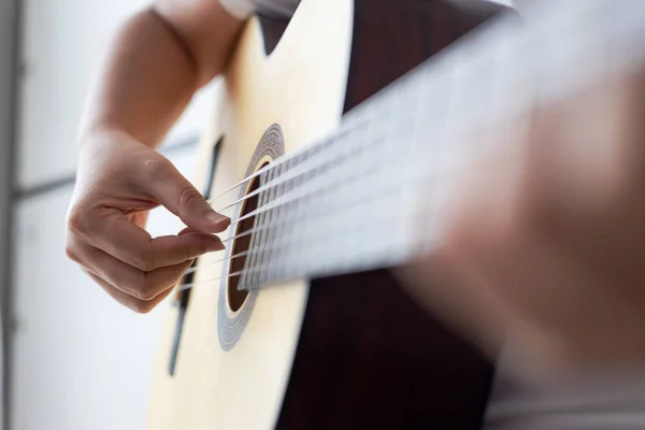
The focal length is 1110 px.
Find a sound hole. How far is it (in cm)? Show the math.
Location: (242, 247)
Endpoints: (231, 310), (262, 165)
Span in the image = sqrt((262 - 231)**2 + (310 - 165)**2) = 148 px
Physical span ~ 9.8 cm
Distance from the camera = focal length * physical span / span in the image = 1110 * 9.8 / 148 = 73.5 cm
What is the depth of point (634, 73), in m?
0.43
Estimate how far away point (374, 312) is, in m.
0.60
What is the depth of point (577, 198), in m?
0.43
